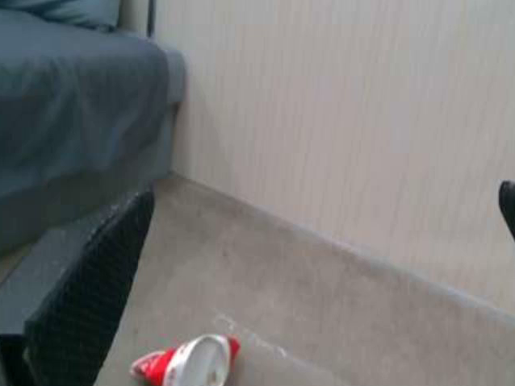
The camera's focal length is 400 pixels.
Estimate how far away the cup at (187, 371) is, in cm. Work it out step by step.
Physical span ≈ 13.4 cm
Edges: (149, 385), (237, 354)
Span in the image = √((237 − 149)² + (385 − 354)²) = 93 px
Distance = focal length × physical span / span in the image = 400 × 13.4 / 93 = 57.6 cm
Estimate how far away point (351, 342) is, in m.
0.77
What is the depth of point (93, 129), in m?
0.80
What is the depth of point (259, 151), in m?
1.12
